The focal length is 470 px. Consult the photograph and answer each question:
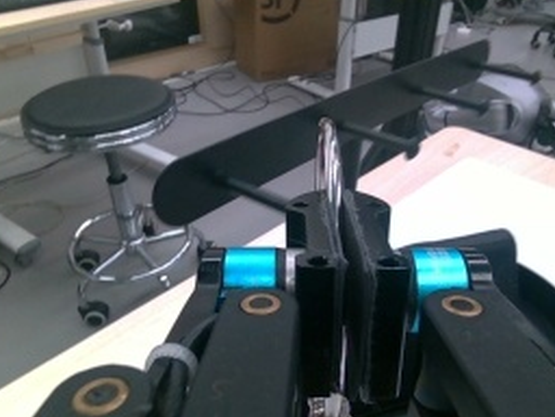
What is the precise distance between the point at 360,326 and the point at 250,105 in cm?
231.3

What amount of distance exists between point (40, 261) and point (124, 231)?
341mm

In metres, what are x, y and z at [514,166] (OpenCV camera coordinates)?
(0.297, -0.053, 0.579)

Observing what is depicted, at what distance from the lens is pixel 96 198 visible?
1.670m

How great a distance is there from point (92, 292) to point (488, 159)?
1.061 meters

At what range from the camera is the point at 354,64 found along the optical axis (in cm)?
257.1

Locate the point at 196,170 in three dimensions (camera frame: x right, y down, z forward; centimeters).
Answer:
(-2.7, -1.3, 16.0)

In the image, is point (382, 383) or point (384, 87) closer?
point (382, 383)

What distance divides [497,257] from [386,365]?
23.7cm

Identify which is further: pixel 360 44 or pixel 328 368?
pixel 360 44

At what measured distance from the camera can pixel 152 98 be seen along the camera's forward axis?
1.026 metres

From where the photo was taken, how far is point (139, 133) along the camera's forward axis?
3.176 feet

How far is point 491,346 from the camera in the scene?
0.205 feet

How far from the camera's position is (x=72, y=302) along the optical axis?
125.4 centimetres

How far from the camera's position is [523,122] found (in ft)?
5.914

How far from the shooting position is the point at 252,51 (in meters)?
2.536

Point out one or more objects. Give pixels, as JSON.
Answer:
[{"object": "silver key ring", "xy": [328, 163]}]

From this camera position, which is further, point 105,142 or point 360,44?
point 360,44
